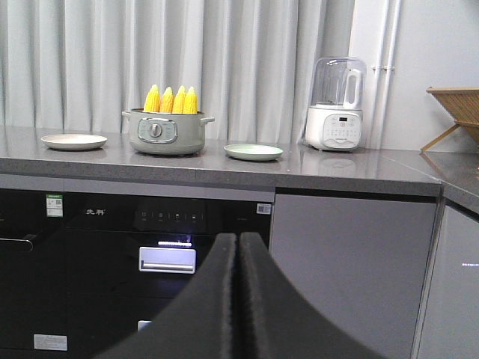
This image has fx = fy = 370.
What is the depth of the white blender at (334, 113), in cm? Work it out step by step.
Physical size ~ 36.1 cm
Edge pixels: (331, 149), (339, 57)
Size in the image = sqrt((339 - 331)**2 + (149 - 57)**2) = 92 px
Depth = focal length * physical size / size in the image = 370 * 36.1 / 92 = 145.2 cm
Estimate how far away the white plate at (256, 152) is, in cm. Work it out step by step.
Physical size ~ 18.5 cm
Edge pixels: (225, 150), (281, 154)
Size in the image = sqrt((281 - 225)**2 + (154 - 150)**2) = 56 px
Depth = focal length * physical size / size in the image = 370 * 18.5 / 56 = 122.2 cm
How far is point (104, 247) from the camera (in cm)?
105.7
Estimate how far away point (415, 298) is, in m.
1.11
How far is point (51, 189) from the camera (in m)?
1.04
